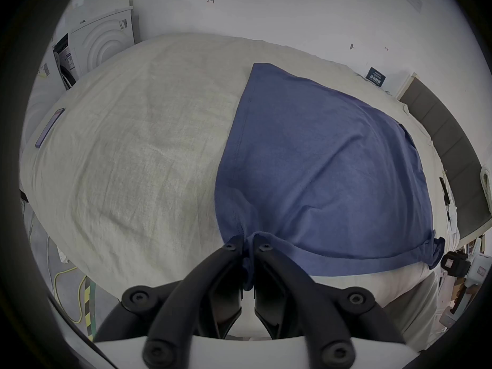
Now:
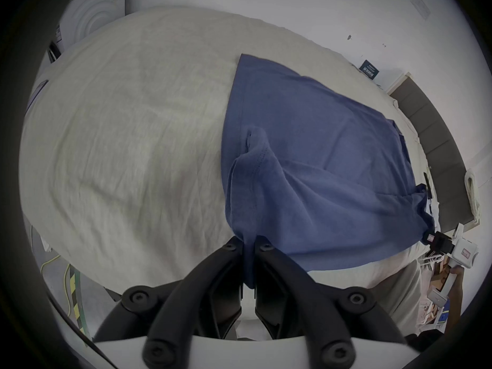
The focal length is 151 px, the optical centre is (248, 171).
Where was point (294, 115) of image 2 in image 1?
[294, 145]
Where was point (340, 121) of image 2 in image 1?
[343, 143]
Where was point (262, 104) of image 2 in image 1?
[261, 137]
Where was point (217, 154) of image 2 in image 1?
[215, 191]
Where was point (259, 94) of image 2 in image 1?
[258, 127]
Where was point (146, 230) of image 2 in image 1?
[155, 256]
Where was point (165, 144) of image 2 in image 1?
[171, 183]
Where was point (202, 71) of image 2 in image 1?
[204, 107]
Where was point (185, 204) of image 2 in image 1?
[188, 237]
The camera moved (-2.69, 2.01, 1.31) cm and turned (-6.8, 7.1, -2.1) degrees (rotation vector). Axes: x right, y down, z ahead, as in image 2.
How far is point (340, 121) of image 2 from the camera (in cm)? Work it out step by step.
Match in image 1: (343, 143)
Lens distortion: too large to triangulate
Estimated depth ≈ 25.5 cm
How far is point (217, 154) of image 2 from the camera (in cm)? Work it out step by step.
Match in image 1: (215, 191)
Lens distortion: small
Corrected for the turn = (215, 191) rotated by (6.8, -7.1, 2.1) degrees = (195, 172)
Disparity in x = 195 - 217 = -22 px
Pixels from centre = 195 - 248 = -53 px
Depth = (focal length · move right - pixels from centre · move ahead) / disparity = (151 · (-2.69) - (-53) · 1.31) / (-22) = (-406.19 - (-69.43)) / (-22) = -336.76 / (-22) = 15.3 cm
